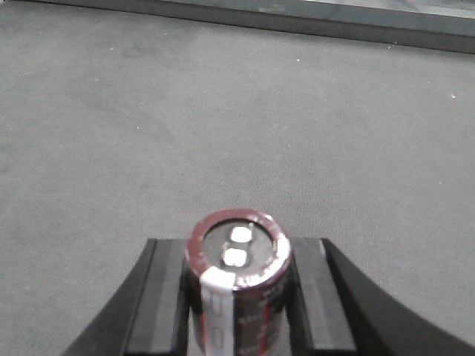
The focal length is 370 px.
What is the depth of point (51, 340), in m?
0.390
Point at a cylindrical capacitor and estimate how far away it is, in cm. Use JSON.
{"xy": [238, 254], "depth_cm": 9.8}
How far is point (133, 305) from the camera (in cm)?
8.4
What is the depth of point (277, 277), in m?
0.092
